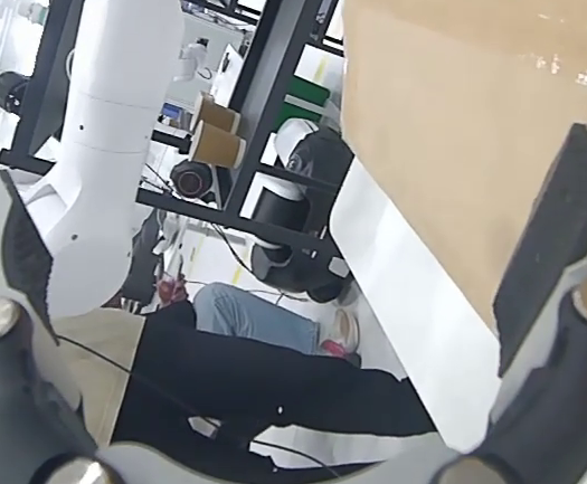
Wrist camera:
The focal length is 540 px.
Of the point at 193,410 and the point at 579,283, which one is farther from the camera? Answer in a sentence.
Comparing how far the point at 579,283 and the point at 193,410 are from the camera, the farther is the point at 193,410.
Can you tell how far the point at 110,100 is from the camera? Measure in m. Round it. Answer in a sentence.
Seen from the camera, the point at 110,100 lies at a depth of 0.45 metres.
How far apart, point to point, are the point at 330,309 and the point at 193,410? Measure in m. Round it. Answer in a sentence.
The distance of the point at 330,309 from the point at 193,410 is about 0.74 metres.
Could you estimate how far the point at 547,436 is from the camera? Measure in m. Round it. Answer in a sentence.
In this image, the depth of the point at 547,436 is roughly 0.07 metres.
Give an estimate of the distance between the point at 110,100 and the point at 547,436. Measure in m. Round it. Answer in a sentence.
The segment joining the point at 110,100 and the point at 547,436 has a length of 0.45 metres.
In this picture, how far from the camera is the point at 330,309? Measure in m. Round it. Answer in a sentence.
The point at 330,309 is at a depth of 1.82 metres.
